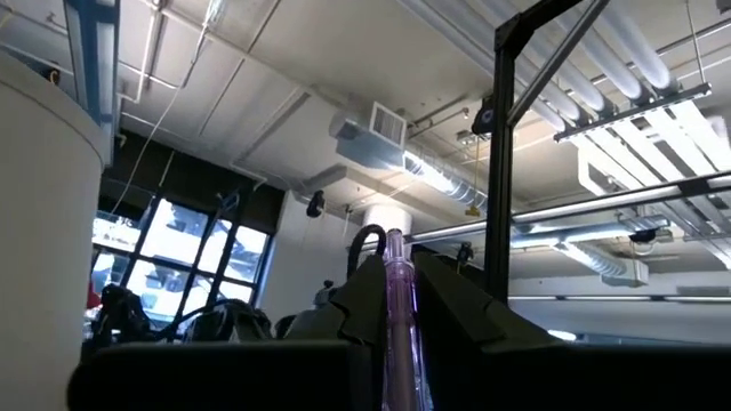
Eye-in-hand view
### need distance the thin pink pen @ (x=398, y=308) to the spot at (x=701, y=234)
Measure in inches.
About 159.9 in, straight-line.

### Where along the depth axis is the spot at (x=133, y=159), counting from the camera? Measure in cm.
Its depth is about 452.2 cm.

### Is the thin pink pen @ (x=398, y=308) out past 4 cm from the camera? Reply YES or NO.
YES

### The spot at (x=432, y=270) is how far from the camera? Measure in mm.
It's roughly 92 mm from the lens.

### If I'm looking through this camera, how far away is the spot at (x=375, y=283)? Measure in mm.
About 84 mm.

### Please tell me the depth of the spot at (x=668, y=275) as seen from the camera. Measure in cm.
Looks like 408.1 cm.

